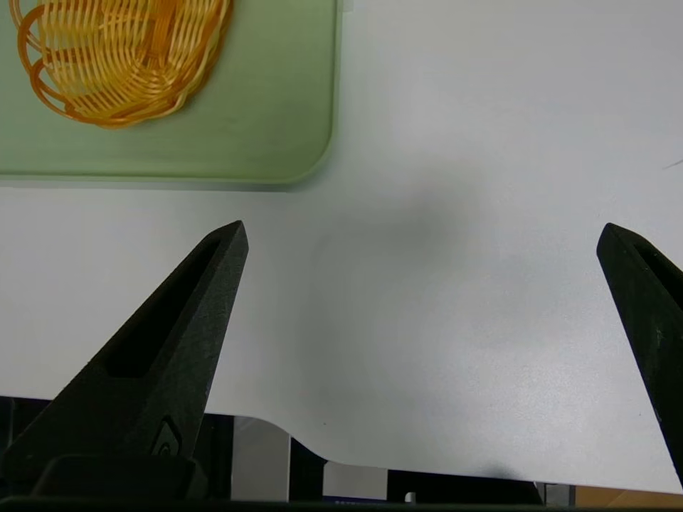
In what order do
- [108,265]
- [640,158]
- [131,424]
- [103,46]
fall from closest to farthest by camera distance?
[131,424], [640,158], [103,46], [108,265]

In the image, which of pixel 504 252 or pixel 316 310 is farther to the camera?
pixel 316 310

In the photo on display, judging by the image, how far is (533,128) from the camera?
26.2 centimetres

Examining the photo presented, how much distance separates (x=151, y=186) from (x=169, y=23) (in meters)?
0.10

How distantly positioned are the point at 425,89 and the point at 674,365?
230 millimetres

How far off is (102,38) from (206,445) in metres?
0.26

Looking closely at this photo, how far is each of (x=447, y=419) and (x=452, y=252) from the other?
99 millimetres

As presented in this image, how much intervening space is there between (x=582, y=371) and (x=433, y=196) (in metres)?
0.13

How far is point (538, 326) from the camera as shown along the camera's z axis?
26.0 centimetres

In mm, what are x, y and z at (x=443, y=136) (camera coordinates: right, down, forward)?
(62, -72, 273)

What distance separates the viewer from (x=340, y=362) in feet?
0.93

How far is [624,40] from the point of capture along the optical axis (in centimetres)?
25.3

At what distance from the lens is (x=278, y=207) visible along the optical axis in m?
0.29

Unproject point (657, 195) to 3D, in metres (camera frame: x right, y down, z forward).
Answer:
(0.180, -0.035, 0.248)

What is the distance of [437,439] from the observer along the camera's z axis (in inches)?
10.66

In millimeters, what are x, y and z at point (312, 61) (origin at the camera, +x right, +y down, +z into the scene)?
(-17, -121, 289)

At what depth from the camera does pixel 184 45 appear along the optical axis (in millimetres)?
289

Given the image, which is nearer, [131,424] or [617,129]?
[131,424]

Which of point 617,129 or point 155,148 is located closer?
point 617,129

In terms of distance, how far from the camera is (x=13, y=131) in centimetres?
32.9

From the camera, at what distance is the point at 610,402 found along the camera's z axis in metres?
0.25

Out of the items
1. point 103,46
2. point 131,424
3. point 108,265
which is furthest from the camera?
point 108,265

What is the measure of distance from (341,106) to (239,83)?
0.221 ft
